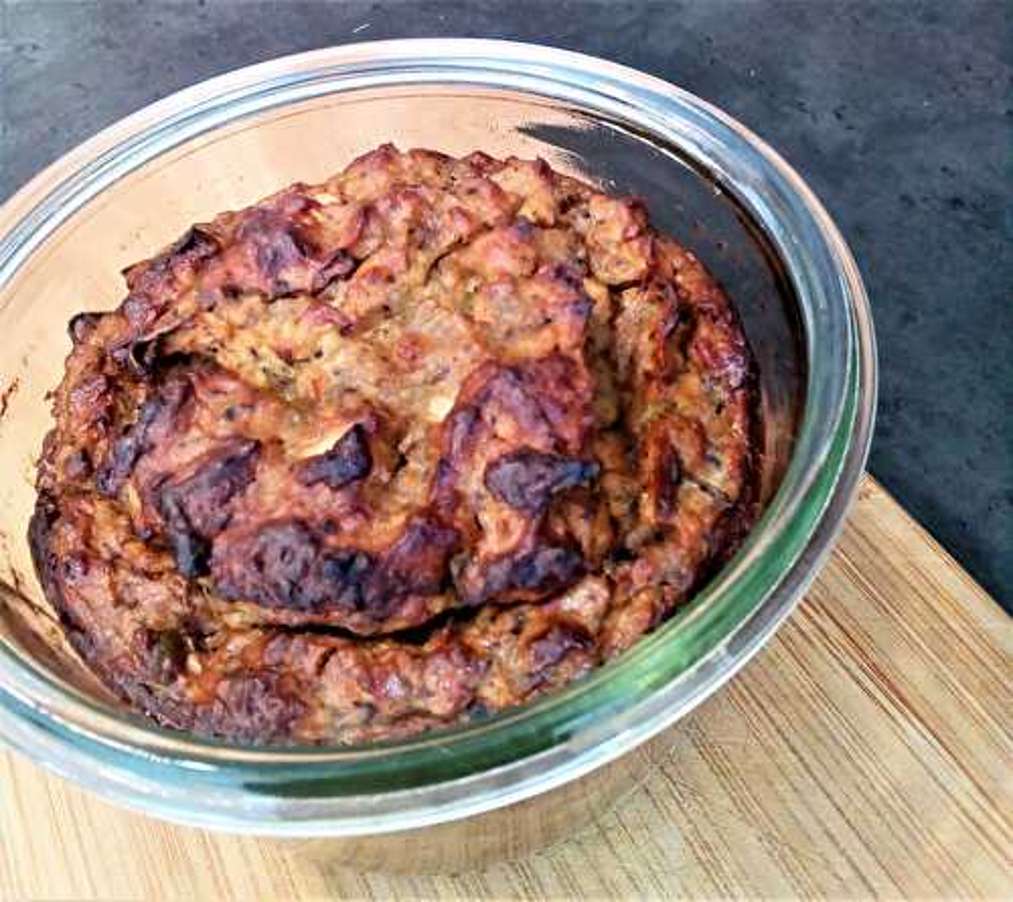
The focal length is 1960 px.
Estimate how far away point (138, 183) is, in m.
0.302
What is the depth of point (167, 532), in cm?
24.5
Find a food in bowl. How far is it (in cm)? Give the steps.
Location: (396, 451)
Edge pixels: (37, 566), (742, 341)
Apparent size = √((742 − 37)² + (566 − 341)²) = 740 px
Actual size ≈ 9.3 cm
Depth = focal length × actual size ÷ apparent size = 1960 × 9.3 ÷ 740 = 24.6 cm
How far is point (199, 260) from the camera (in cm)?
26.6
